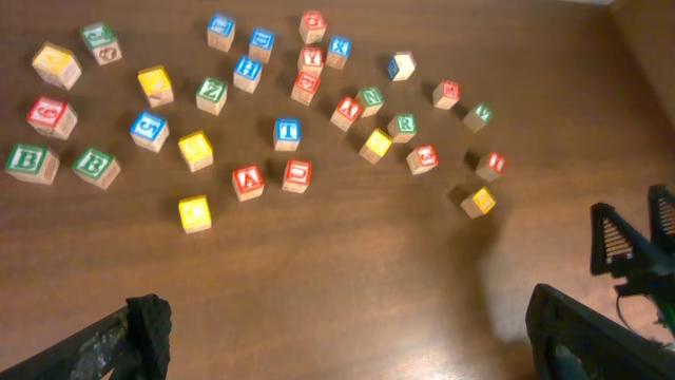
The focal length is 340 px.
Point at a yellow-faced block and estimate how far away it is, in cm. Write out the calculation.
Position in the image: (193, 206)
Edge pixels: (191, 197), (198, 230)
Size in pixels = √((198 - 191)² + (230 - 197)²) = 34 px
Actual size ≈ 3.9 cm
Depth = focal length · actual size / size in pixels = 340 · 3.9 / 34 = 39.0 cm
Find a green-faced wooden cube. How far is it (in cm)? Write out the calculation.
Position in the image: (212, 93)
Edge pixels: (205, 110), (218, 80)
Size in pixels = √((218 - 205)² + (110 - 80)²) = 33 px
Actual size ≈ 4.1 cm
Depth = focal length · actual size / size in pixels = 340 · 4.1 / 33 = 42.2 cm
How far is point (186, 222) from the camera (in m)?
0.383
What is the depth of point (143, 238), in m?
0.391
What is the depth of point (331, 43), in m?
0.526
